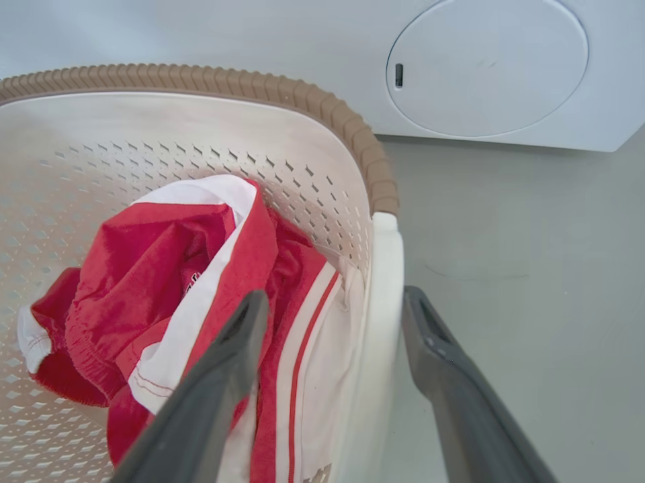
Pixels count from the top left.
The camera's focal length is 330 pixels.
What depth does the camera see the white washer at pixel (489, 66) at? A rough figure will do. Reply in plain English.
About 7 inches.
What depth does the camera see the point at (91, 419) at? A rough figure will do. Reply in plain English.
About 9 inches.
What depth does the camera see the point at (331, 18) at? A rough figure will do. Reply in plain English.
About 7 inches.
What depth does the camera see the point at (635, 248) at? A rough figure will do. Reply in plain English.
About 8 inches.
